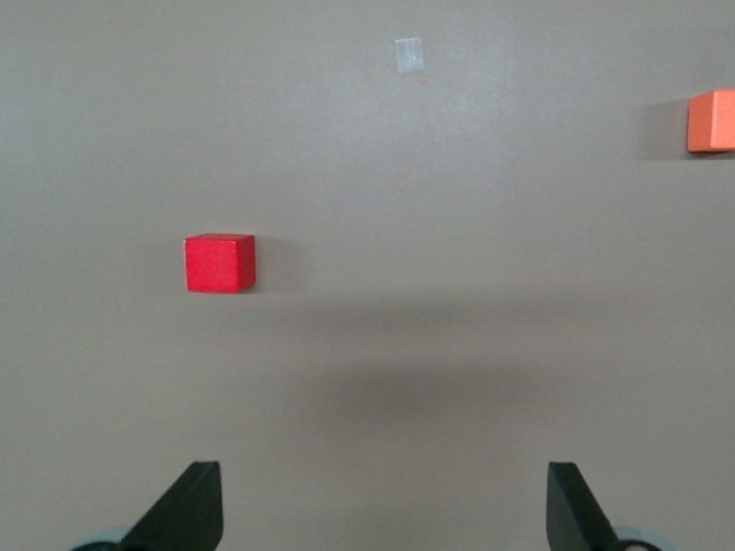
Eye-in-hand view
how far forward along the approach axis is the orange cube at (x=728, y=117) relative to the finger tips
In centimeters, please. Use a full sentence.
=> Only counting the approach direction, the orange cube at (x=728, y=117) is forward of the fingertip plane by 31.9 cm.
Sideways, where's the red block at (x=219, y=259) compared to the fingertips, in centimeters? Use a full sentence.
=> The lateral shift required before the jaws line up with the red block at (x=219, y=259) is 16.9 cm left.
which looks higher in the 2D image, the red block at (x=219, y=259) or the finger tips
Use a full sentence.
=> The red block at (x=219, y=259) is higher in the 2D image.
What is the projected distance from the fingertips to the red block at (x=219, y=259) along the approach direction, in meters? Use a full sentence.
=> Measured along the approach axis, the fingertips are short of the red block at (x=219, y=259) by 0.329 m.
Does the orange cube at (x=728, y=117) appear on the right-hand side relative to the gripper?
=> yes
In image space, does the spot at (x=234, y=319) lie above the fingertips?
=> Yes.
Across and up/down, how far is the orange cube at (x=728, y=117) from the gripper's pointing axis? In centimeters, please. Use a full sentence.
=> To center the orange cube at (x=728, y=117) on the tool axis, the gripper moves 27.1 cm right and 16.1 cm up.
